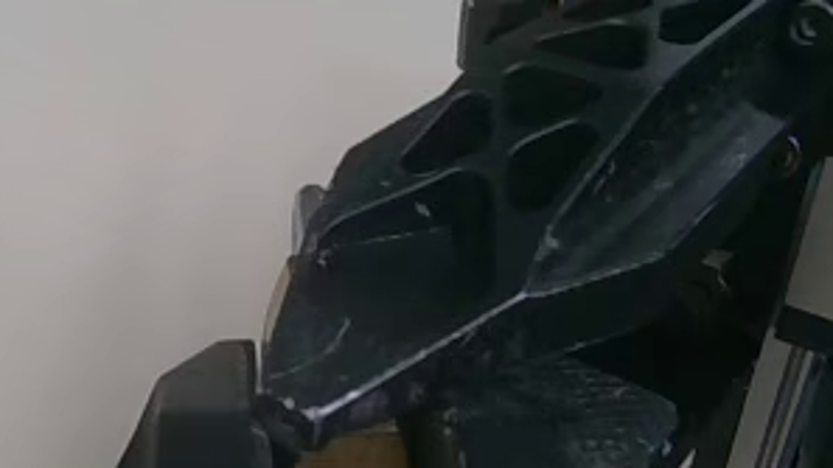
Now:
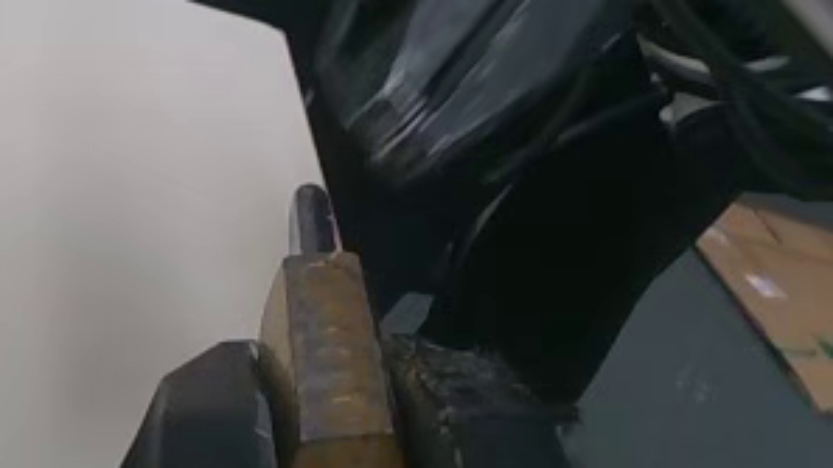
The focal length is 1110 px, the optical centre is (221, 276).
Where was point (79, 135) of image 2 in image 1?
[391, 111]
